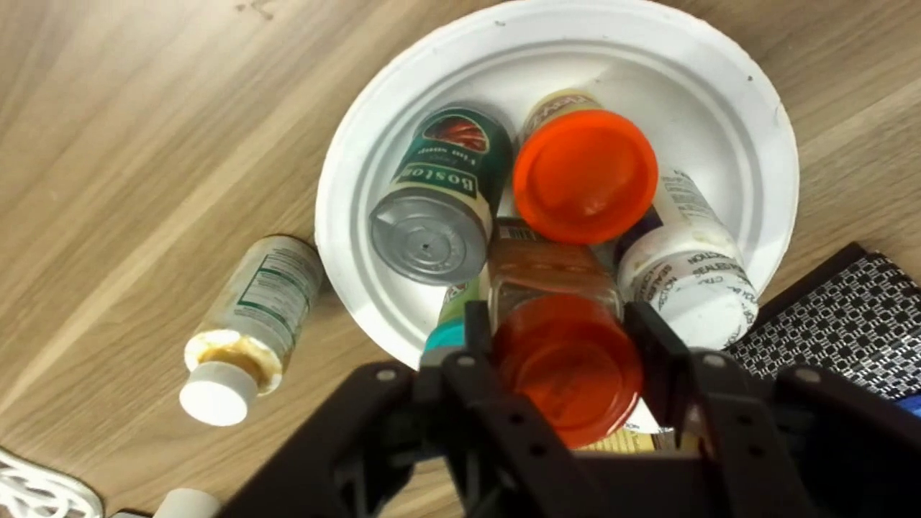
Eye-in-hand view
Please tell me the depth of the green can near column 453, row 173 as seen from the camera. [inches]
About 7.3 inches.

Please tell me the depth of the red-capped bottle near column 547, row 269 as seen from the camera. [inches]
About 7.0 inches.

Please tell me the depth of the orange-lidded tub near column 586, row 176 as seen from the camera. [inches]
About 7.4 inches.

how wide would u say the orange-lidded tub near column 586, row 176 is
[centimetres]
About 5.0 centimetres.

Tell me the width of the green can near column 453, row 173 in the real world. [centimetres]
About 4.0 centimetres.

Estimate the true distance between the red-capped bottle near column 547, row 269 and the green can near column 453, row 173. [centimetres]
About 4.7 centimetres.

